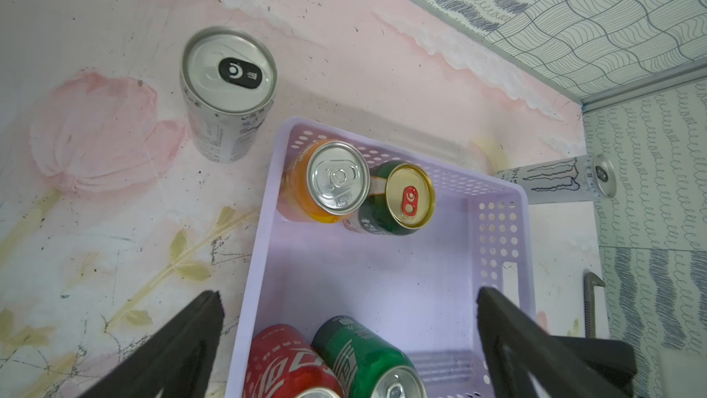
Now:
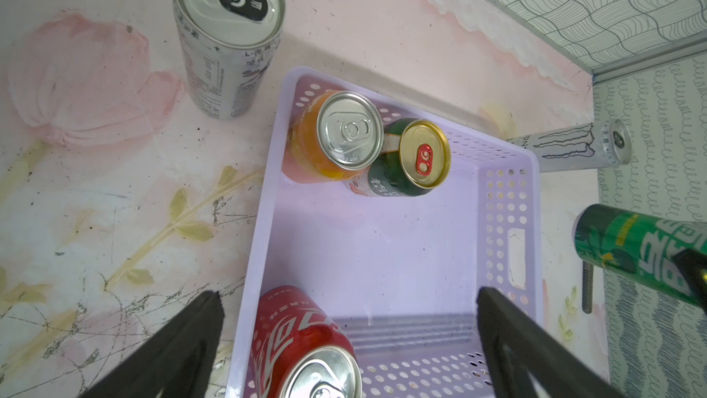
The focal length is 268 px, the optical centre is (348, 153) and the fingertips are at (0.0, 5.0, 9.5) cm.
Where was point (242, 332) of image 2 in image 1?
[235, 374]
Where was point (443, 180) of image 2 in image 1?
[428, 219]
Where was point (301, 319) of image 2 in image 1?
[292, 360]
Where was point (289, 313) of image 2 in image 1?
[281, 353]
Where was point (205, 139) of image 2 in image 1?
[205, 182]
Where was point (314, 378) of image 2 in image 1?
out of view
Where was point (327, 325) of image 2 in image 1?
[317, 366]
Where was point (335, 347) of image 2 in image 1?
[325, 389]
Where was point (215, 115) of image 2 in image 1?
[216, 160]
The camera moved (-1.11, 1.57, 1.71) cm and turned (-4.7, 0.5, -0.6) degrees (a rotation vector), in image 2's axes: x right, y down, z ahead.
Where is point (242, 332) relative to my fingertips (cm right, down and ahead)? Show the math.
In image 1: (235, 374)
Lens distortion: small
With the camera's turn undone = (235, 374) rotated by (4.7, -0.5, 0.6) degrees = (237, 339)
Shift in y = 339 - 332 = 7 px, too small to triangulate
Depth ~ 17.6 cm
Right of the camera ~ -7.0 cm
Down from the camera ~ 11.0 cm
Offset = (right, down, depth) - fingertips = (-7.0, 11.0, 17.6) - (0.0, 5.0, 9.5) = (-7.0, 6.0, 8.1) cm
Between the fingers? no
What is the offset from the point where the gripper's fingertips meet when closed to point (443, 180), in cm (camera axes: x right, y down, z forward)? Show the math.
In image 1: (428, 219)
Lens distortion: small
With the camera's turn undone = (428, 219) rotated by (4.7, -0.5, 0.6) degrees = (424, 197)
Shift in x = 424 - 443 = -19 px
Pixels from centre = 424 - 348 = 76 px
Depth = (focal length * move right - pixels from centre * move ahead) / shift = (268 * (-1.11) - 76 * 1.71) / (-19) = (-297.48 - 129.96) / (-19) = -427.44 / (-19) = 22.5 cm
Right of the camera ~ 7.9 cm
Down from the camera ~ 2.1 cm
Offset = (right, down, depth) - fingertips = (7.9, 2.1, 22.5) - (0.0, 5.0, 9.5) = (7.9, -2.9, 13.0) cm
Between the fingers? no
